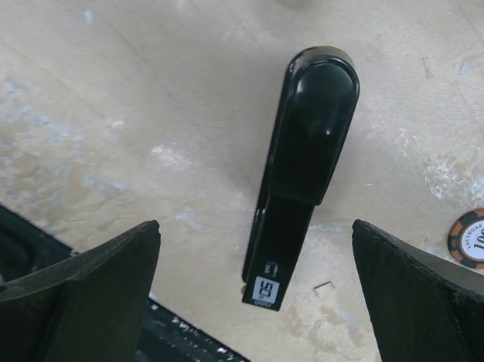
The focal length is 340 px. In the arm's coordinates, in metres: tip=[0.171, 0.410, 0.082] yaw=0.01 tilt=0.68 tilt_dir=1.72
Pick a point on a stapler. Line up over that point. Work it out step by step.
Stapler: pixel (305, 153)
Spot straight below the gripper: (258, 233)
Error right in the picture ~ 0.022 m
Error up in the picture ~ 0.041 m
Picture right, in the arm's axes = (cos(yaw), sin(yaw)) = (cos(0.01), sin(0.01)) = (1.000, 0.010)
Picture up, in the arm's axes = (-sin(yaw), cos(yaw)) = (-0.010, 1.000)
Move = error right * picture right + error up * picture up = 0.022 * (1.000, 0.010) + 0.041 * (-0.010, 1.000) = (0.022, 0.041) m
New position = tip + move = (0.171, 0.410) + (0.022, 0.041) = (0.193, 0.451) m
Length of the move = sqrt(0.022**2 + 0.041**2) = 0.047 m
Lined up before moving (within 0.02 m)? 0.047 >= 0.02, so no
